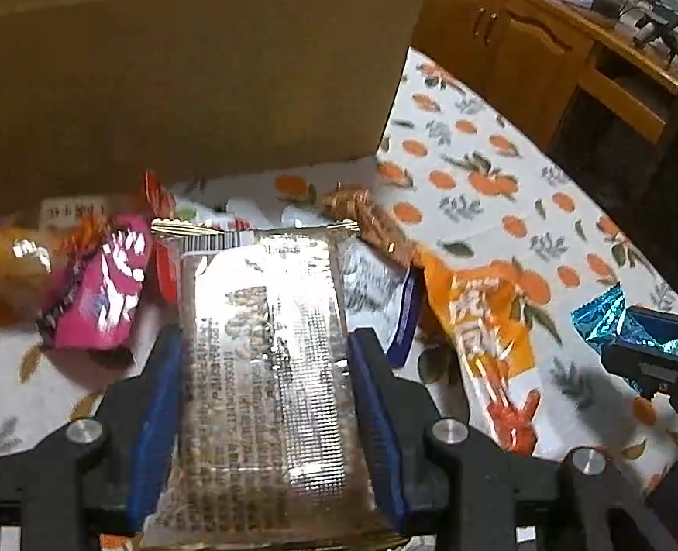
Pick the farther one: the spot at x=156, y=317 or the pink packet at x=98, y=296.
That would be the spot at x=156, y=317.
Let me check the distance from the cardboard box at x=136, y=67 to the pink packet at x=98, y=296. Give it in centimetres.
Just about 11.0 cm.
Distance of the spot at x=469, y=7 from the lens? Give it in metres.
1.386 m, roughly.
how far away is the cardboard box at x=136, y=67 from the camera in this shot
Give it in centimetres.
Its depth is about 19.6 cm.
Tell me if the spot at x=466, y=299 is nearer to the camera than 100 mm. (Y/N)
N.
